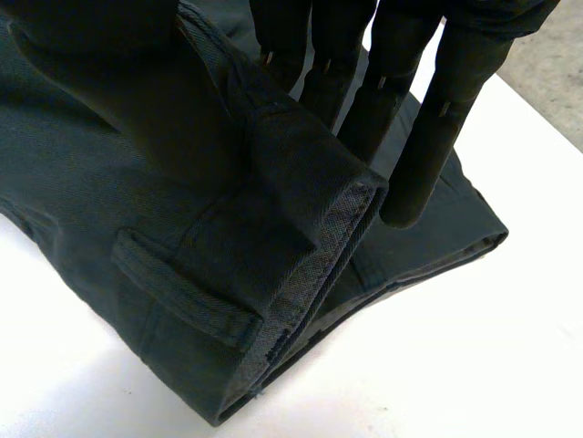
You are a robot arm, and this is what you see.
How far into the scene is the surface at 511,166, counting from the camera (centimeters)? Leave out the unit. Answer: 41.5
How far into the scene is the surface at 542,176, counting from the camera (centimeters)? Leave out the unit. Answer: 43.5
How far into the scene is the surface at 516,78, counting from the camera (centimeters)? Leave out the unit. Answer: 58.7
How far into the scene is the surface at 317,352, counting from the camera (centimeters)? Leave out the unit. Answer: 22.9
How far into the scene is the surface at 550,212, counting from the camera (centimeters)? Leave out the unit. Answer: 38.7
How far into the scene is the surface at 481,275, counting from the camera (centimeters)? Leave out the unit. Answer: 28.8
